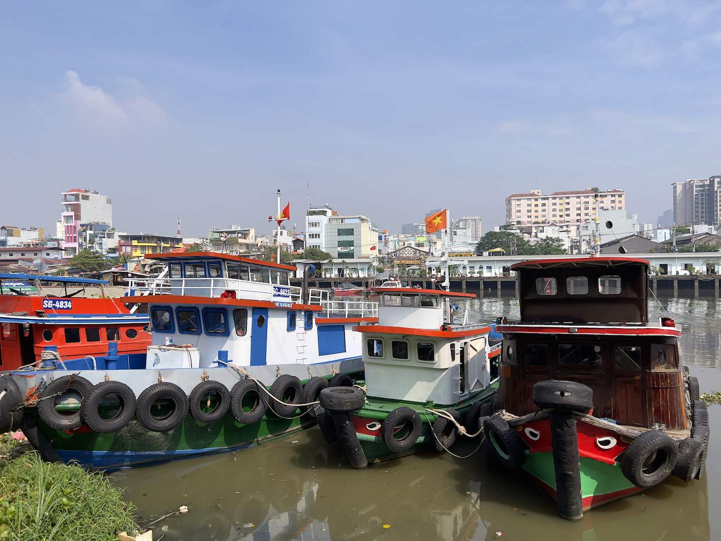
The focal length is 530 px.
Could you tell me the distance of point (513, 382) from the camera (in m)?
9.02

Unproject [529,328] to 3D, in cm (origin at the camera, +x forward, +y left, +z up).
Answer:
(851, -271, -94)

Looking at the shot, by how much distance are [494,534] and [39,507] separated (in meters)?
5.87

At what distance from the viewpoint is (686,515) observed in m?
7.99

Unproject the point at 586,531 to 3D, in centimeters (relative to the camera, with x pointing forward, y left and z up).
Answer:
(742, -316, -365)

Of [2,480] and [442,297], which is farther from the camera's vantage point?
[442,297]

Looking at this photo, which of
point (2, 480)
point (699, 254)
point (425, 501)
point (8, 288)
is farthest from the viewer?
point (699, 254)

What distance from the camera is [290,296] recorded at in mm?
13133

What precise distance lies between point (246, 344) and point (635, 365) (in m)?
7.52

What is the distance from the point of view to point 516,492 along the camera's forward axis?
862 centimetres

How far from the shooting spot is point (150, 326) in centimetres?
1228

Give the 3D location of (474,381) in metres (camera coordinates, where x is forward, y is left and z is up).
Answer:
(11.66, -2.51, -2.45)

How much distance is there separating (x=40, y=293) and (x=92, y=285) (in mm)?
5671

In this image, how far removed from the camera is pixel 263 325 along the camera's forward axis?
11953 mm

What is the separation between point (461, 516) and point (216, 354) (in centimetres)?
597

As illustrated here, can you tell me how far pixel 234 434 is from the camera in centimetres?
1059

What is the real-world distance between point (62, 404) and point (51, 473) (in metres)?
2.03

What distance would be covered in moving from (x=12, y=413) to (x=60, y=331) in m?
5.60

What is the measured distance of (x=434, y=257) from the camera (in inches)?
1416

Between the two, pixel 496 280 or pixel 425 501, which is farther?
pixel 496 280

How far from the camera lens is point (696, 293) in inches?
2034

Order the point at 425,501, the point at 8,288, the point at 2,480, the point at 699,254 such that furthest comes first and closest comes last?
the point at 699,254, the point at 8,288, the point at 425,501, the point at 2,480

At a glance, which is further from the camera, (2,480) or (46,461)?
(46,461)
